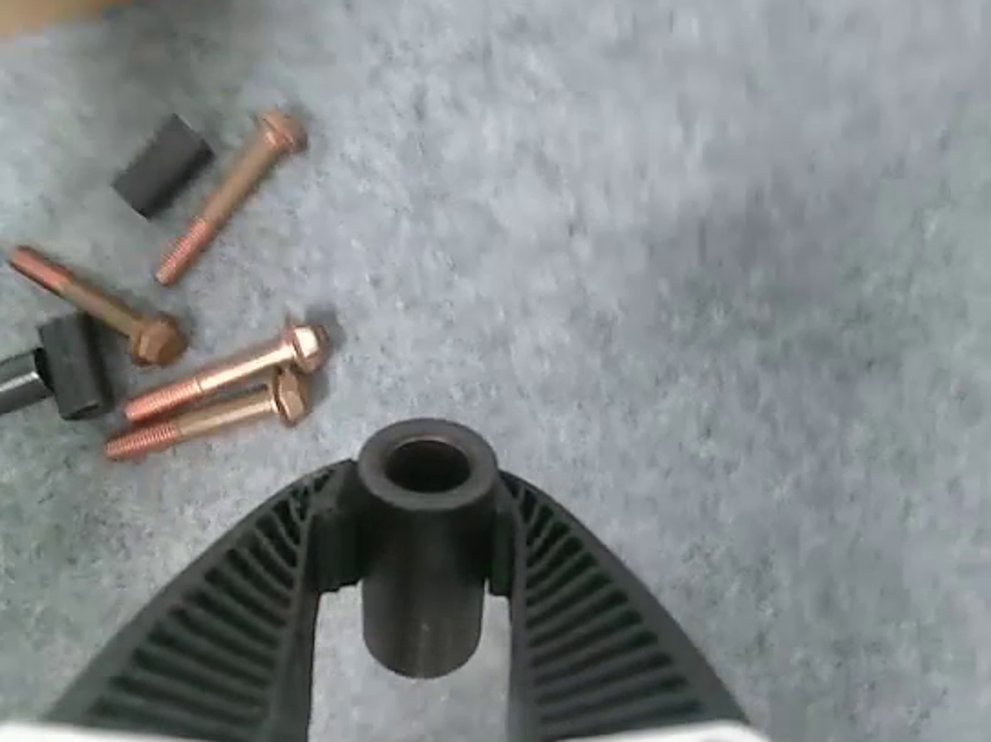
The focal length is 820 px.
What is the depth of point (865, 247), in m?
0.28
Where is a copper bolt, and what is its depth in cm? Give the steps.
Location: (280, 134)
Edge pixels: (167, 254), (296, 119)
Size in the image = sqrt((296 - 167)^2 + (254 - 119)^2) = 187 px
Real size ≈ 6.6 cm
Depth = focal length * real size / size in the image = 820 * 6.6 / 187 = 28.9 cm
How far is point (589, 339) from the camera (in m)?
0.28
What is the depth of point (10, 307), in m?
0.30
